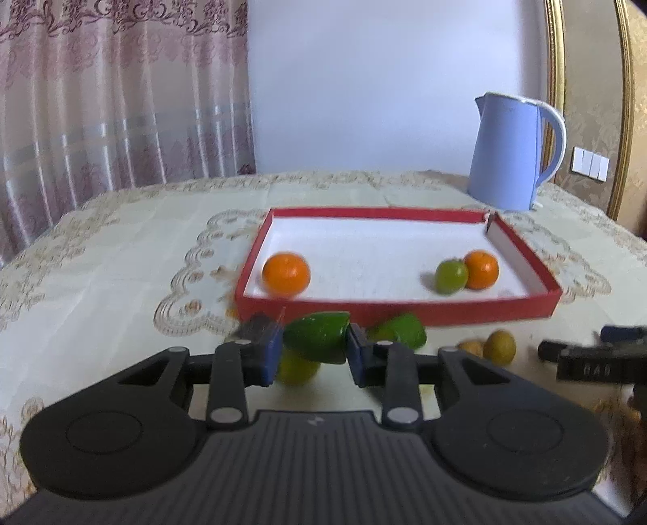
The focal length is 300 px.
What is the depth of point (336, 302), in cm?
22.0
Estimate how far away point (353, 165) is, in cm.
117.3
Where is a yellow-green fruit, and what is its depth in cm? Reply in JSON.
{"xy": [297, 367], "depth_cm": 18.1}
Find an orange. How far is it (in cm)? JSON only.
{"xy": [286, 273], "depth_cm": 26.0}
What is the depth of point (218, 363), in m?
0.084
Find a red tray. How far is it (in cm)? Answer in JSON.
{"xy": [396, 313], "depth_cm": 22.2}
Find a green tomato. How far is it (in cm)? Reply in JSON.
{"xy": [451, 276], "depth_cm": 26.1}
